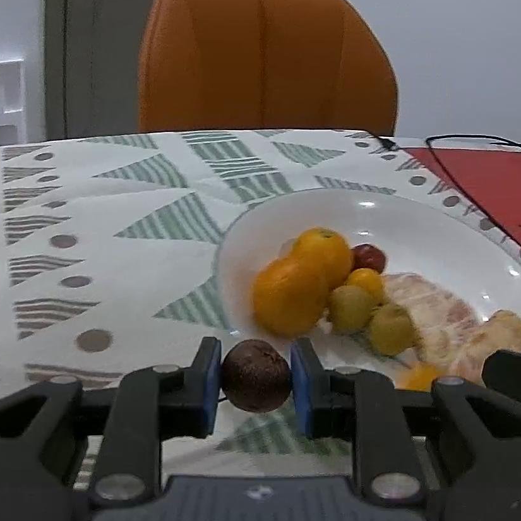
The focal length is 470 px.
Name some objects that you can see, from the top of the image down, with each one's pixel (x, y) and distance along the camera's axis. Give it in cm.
orange fruit: [328, 247]; 27.0 cm
dark red fruit: [368, 256]; 28.8 cm
orange fruit: [369, 280]; 26.4 cm
orange fruit: [290, 294]; 23.2 cm
green fruit: [350, 308]; 24.3 cm
green fruit: [391, 331]; 23.8 cm

